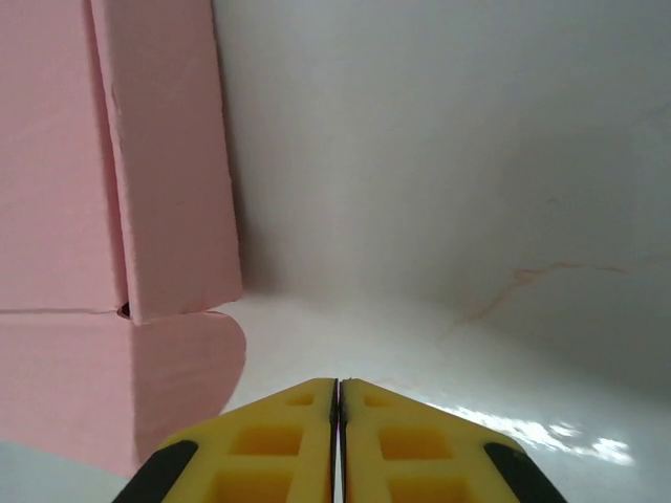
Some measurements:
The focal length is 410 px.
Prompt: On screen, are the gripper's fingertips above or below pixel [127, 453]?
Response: above

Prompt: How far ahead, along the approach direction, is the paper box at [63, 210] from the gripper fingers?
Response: 3.1 cm

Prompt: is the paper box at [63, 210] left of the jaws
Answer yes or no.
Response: yes

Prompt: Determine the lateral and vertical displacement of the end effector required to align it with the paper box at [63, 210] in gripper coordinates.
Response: left: 7.3 cm; up: 3.4 cm

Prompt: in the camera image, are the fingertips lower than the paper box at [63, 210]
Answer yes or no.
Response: yes

